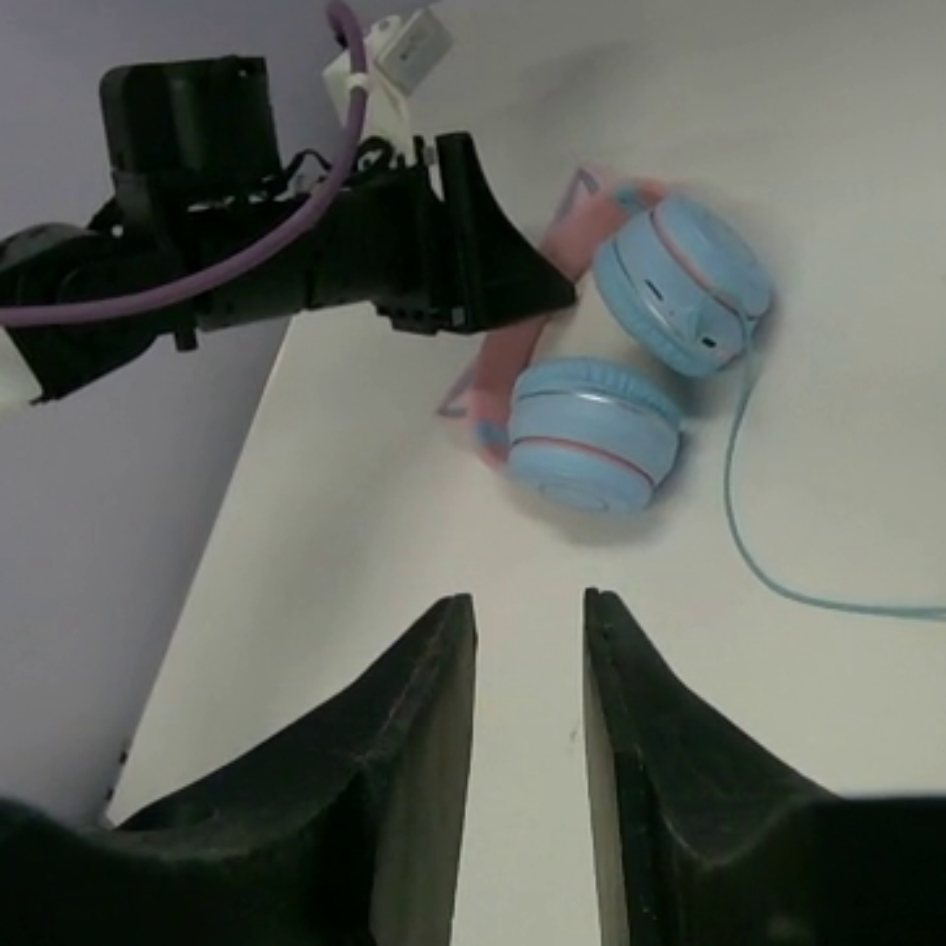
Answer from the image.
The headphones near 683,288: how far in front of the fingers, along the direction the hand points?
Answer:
Looks like 26.2 cm.
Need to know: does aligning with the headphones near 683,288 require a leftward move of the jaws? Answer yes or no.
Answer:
no
